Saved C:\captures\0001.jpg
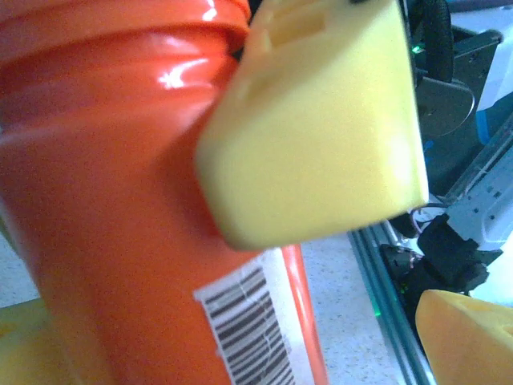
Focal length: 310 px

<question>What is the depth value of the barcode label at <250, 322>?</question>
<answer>5cm</answer>
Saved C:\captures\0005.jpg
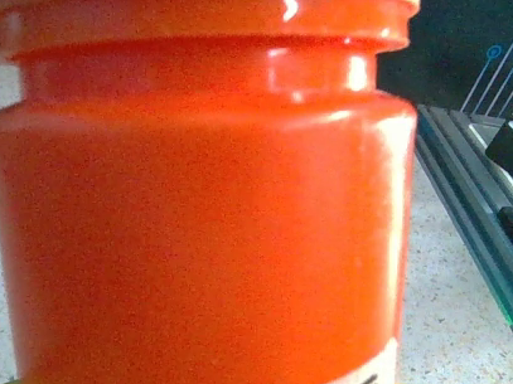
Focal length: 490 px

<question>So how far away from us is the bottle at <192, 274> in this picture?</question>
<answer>5cm</answer>
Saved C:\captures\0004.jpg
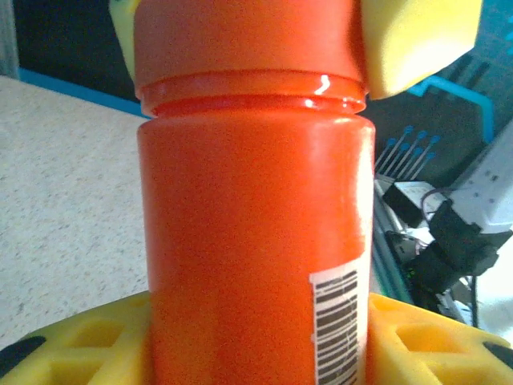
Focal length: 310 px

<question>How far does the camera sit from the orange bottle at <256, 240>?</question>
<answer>5cm</answer>
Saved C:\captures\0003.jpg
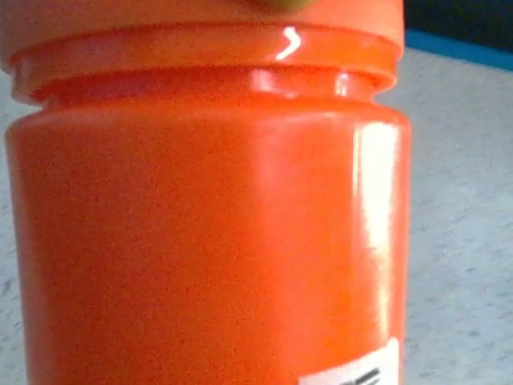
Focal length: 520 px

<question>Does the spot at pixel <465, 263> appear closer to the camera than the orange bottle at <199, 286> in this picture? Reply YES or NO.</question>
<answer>NO</answer>
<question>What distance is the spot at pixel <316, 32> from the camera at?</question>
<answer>5cm</answer>
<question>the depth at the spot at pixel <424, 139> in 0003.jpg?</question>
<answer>45cm</answer>
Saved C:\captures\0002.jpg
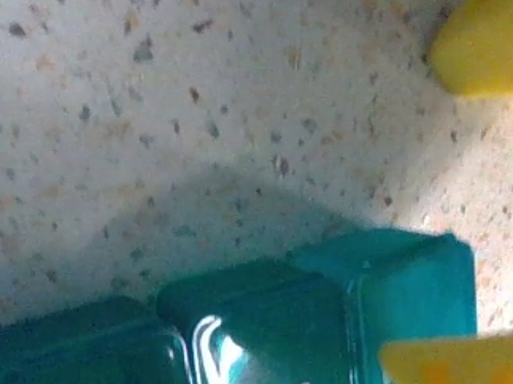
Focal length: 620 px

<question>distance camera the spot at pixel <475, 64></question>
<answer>13cm</answer>
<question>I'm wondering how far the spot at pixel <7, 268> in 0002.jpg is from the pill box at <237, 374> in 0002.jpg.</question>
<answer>4cm</answer>
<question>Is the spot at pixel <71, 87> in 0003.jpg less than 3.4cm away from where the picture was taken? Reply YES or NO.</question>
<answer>NO</answer>
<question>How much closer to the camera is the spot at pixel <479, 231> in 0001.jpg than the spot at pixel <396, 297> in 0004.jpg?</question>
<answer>9cm</answer>
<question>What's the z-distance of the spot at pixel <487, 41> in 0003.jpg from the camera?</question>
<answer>60cm</answer>
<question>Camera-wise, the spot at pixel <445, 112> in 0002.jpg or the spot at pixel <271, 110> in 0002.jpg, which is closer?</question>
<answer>the spot at pixel <271, 110> in 0002.jpg</answer>
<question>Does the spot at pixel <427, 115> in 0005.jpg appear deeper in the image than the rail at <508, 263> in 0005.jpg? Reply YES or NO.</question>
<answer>YES</answer>
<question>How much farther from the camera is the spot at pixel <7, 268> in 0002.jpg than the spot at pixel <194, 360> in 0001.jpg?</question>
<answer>5cm</answer>
